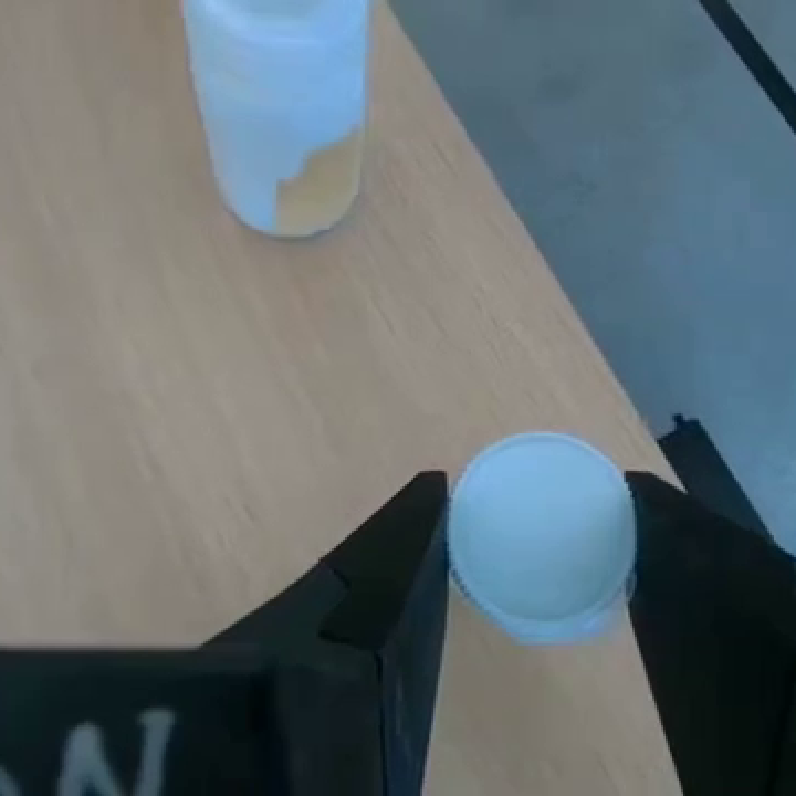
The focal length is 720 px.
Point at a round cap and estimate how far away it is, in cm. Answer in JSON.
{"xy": [472, 542], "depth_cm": 9.3}
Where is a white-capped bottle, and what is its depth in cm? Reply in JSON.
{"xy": [531, 531], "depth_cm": 9.4}
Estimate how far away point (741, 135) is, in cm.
151.4
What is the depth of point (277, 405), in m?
0.16
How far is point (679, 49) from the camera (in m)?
1.56
